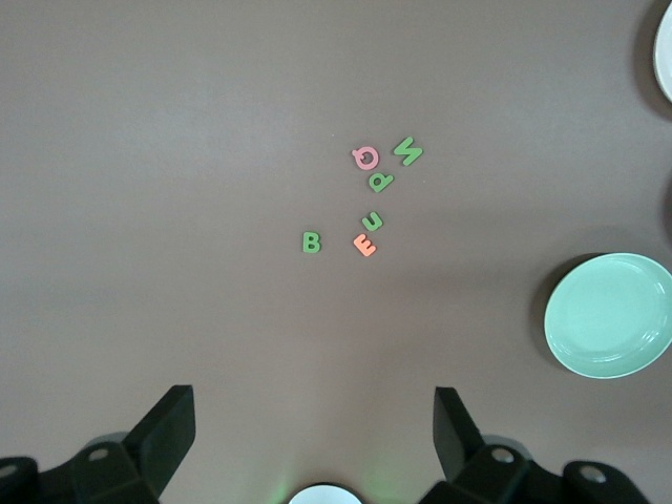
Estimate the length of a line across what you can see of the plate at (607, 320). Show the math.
Physical size ≈ 19.6 cm
Edge pixels: (607, 254), (607, 378)
Apparent size = 378 − 254 = 124 px
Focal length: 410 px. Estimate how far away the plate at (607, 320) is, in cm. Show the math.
Distance = focal length × physical size ÷ apparent size = 410 × 19.6 ÷ 124 = 64.8 cm
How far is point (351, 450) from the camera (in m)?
0.69
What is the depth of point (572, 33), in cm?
54.5
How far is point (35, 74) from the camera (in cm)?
58.0
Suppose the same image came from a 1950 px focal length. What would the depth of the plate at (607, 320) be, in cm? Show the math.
Distance = focal length × physical size ÷ apparent size = 1950 × 19.6 ÷ 124 = 308.2 cm
